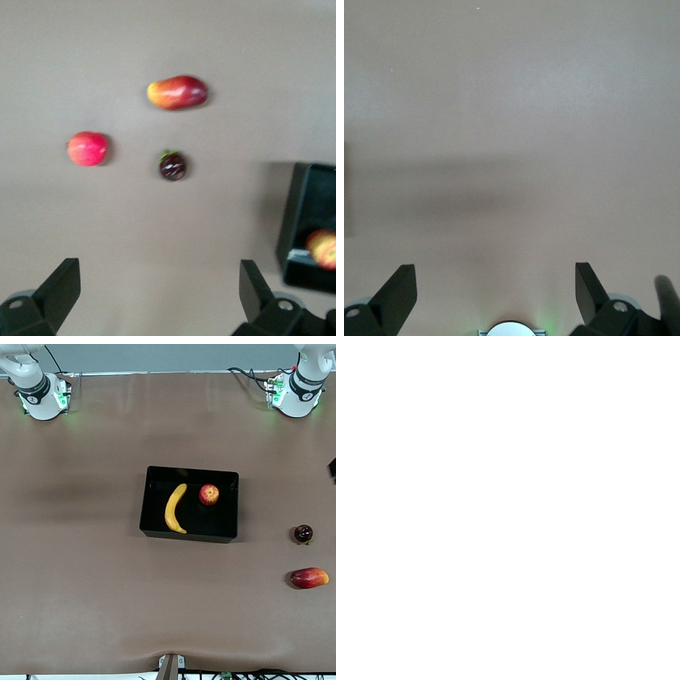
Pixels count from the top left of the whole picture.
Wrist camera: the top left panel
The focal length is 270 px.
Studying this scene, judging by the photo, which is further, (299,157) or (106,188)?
(106,188)

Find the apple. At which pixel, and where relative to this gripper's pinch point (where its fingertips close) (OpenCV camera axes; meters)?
(328, 249), offset (0.319, 0.094, 0.351)

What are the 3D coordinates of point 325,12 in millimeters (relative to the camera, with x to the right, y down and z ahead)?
(307, -303, 517)

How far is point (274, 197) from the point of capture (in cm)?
58.3

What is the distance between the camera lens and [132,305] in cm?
67.2

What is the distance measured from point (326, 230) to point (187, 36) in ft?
1.67

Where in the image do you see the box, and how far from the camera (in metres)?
(298, 209), 0.477 metres

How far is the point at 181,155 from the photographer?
569 mm

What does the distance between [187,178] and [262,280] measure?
0.48 m

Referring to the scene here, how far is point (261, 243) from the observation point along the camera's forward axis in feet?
1.97

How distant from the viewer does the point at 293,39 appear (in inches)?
20.96

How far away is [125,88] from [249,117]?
0.27 m

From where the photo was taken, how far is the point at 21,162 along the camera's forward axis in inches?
26.17

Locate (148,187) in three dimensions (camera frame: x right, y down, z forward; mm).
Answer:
(-45, 44, 622)

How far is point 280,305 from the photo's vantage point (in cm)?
10.3

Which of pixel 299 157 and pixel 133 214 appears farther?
pixel 133 214

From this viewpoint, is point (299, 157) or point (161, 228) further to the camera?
point (161, 228)

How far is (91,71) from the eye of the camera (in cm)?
60.6

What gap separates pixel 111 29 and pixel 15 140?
1.130 feet
